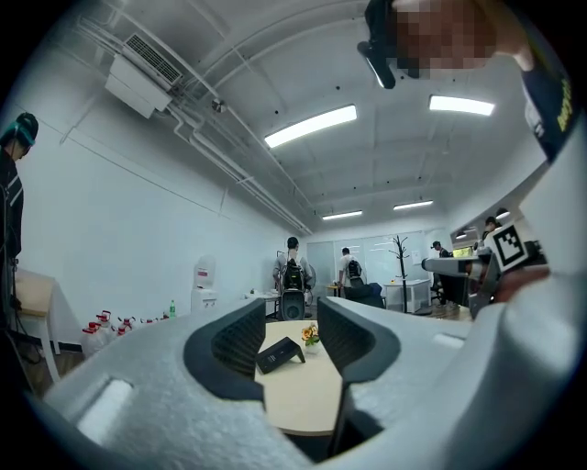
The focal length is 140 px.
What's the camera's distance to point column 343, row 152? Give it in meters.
2.86
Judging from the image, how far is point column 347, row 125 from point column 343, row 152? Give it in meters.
0.72
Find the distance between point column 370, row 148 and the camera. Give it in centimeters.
263
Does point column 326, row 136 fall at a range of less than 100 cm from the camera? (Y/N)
N.
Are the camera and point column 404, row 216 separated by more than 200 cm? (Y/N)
Y.
